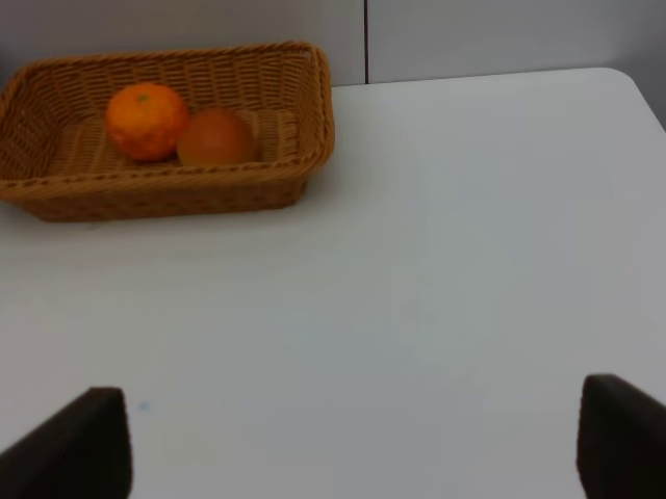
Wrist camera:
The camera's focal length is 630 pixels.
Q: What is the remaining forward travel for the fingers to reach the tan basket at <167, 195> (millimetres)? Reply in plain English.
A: The tan basket at <167, 195> lies ahead of the gripper tips, along the gripper axis, by 393 millimetres.
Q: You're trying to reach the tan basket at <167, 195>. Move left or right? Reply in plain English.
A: Measured against the claw, the tan basket at <167, 195> lies left.
